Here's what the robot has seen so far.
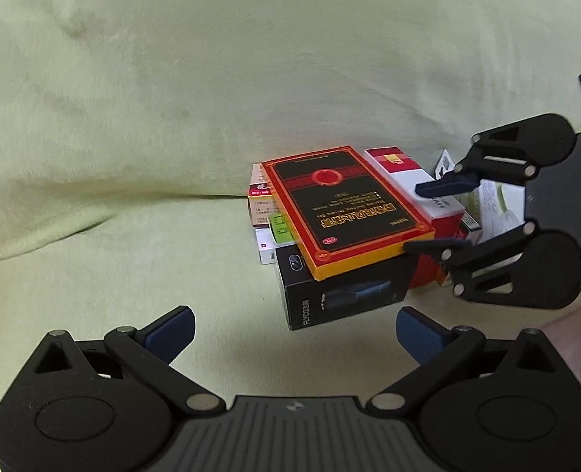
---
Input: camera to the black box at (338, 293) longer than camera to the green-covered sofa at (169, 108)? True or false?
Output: false
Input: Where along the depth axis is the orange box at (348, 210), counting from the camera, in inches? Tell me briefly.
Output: Around 10.7 inches.
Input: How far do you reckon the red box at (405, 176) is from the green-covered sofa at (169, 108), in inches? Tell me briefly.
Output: Straight line: 10.8 inches.
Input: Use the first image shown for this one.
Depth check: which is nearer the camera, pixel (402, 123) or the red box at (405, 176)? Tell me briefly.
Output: It looks like the red box at (405, 176) is nearer.
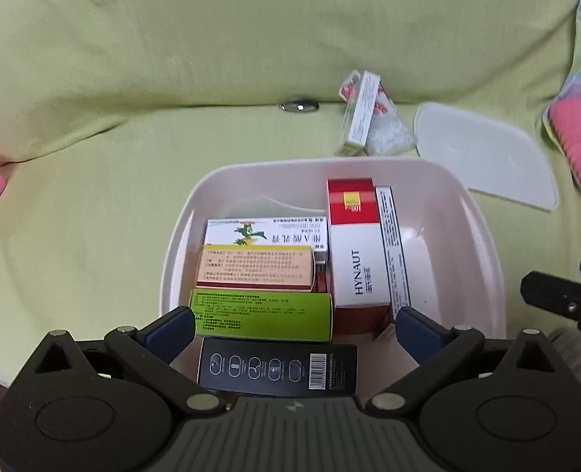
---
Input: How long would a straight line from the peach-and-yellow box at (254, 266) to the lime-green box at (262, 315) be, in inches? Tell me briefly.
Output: approx 1.9 inches
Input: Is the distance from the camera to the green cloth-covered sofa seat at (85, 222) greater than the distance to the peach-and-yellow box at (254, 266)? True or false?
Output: true
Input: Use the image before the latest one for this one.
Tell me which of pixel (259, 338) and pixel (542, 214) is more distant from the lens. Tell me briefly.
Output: Pixel (259, 338) is further.
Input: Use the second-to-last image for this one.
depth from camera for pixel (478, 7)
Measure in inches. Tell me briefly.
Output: Approximately 9.7 inches.
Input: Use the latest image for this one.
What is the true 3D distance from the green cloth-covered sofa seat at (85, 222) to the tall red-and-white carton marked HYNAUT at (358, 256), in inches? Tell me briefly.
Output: About 18.6 inches.
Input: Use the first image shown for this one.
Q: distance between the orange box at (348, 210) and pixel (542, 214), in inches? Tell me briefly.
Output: That's roughly 6.5 inches.
